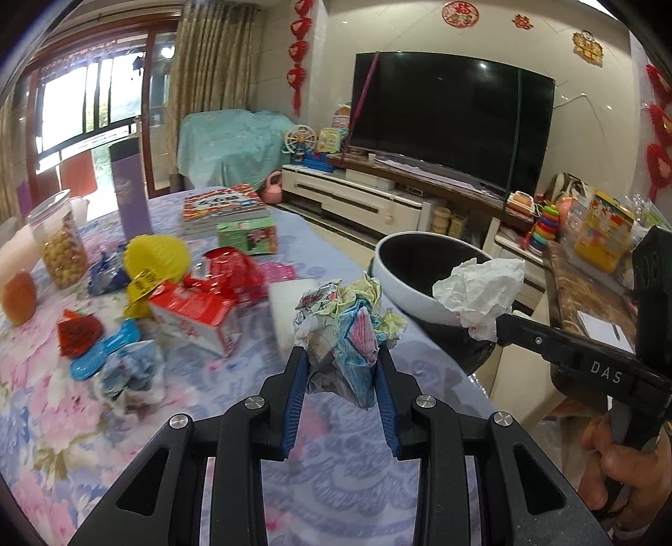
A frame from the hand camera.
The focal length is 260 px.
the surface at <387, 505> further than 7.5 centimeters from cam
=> yes
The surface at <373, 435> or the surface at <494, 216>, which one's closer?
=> the surface at <373, 435>
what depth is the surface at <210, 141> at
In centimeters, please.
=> 148.8 centimeters
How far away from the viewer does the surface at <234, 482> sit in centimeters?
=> 4.4 centimeters
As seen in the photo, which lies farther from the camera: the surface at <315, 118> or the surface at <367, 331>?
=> the surface at <315, 118>
